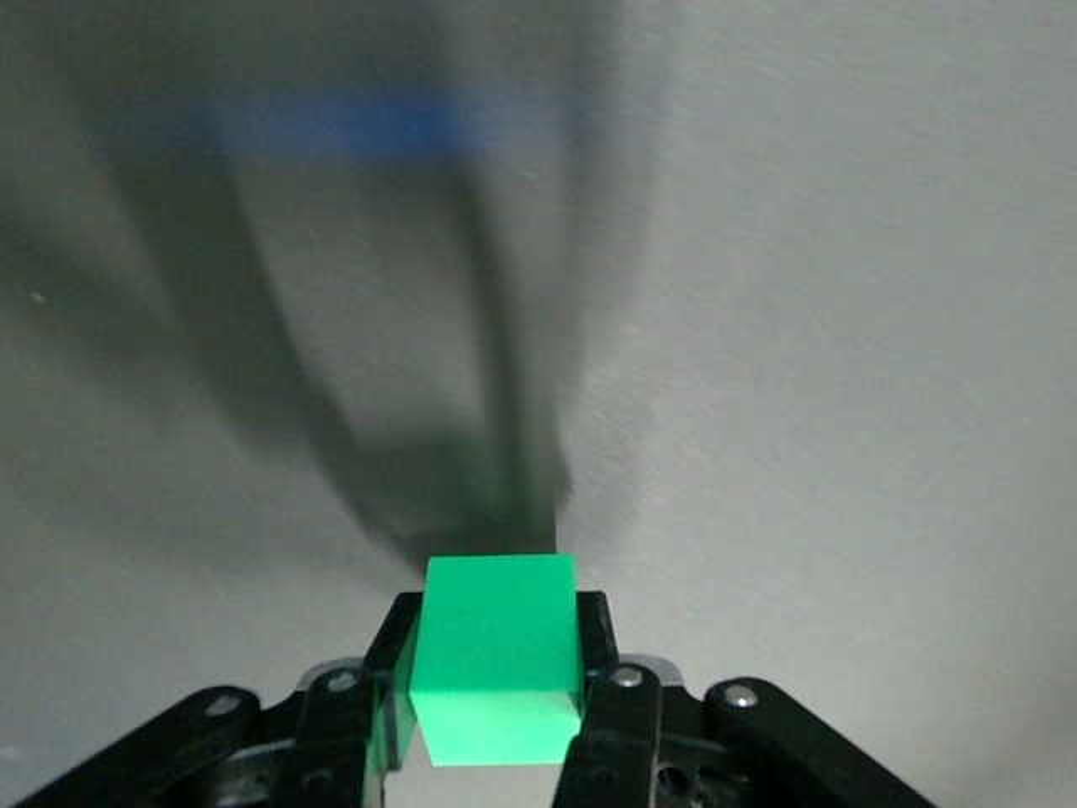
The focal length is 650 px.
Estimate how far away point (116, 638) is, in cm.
17.6
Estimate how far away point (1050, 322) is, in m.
0.137
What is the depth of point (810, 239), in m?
0.119
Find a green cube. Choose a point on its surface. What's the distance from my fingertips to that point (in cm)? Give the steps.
Where the fingertips would meet: pixel (502, 657), depth ≈ 16.4 cm
Green cube: pixel (497, 657), depth ≈ 13.2 cm
Ahead = object depth − fingertip depth = 13.2 − 16.4 = -3.2 cm
Right of the fingertips ≈ 0.1 cm
Down from the fingertips ≈ -1.2 cm
Total distance = √(ahead² + right² + down²) = √((-3.2)² + 0.1² + (-1.2)²) = 3.4 cm
